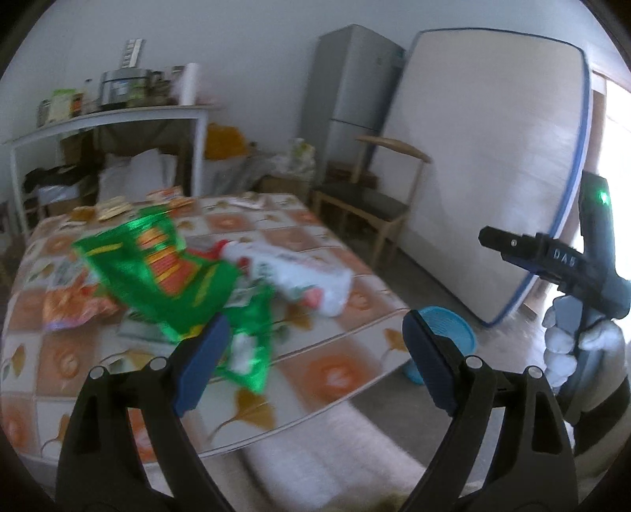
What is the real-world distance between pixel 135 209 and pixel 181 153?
4.019 feet

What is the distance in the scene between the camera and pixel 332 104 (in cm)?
168.4

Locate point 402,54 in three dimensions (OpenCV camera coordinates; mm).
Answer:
(760, -1772, 1542)

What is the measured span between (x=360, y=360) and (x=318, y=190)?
0.957 metres

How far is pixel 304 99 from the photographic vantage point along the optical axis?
6.750ft

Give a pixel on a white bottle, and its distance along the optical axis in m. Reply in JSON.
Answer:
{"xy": [292, 275], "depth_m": 0.295}

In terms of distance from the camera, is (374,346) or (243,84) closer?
(374,346)

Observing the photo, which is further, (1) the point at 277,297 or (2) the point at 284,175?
(2) the point at 284,175

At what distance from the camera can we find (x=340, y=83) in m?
1.552

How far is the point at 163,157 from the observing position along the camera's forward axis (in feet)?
4.095

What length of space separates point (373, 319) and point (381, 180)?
1704 millimetres

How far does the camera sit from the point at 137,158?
1092mm

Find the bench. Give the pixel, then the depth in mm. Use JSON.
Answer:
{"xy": [335, 378], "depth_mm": 234}

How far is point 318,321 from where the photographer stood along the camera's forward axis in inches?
12.07

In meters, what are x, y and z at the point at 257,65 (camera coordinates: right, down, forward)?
(-0.550, -1.712, 1.698)

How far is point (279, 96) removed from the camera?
6.440ft

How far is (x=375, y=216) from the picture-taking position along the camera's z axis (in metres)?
0.998

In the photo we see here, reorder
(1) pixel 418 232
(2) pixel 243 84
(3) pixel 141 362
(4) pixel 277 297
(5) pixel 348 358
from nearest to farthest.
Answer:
(3) pixel 141 362
(5) pixel 348 358
(4) pixel 277 297
(1) pixel 418 232
(2) pixel 243 84

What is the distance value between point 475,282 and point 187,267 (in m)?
1.415
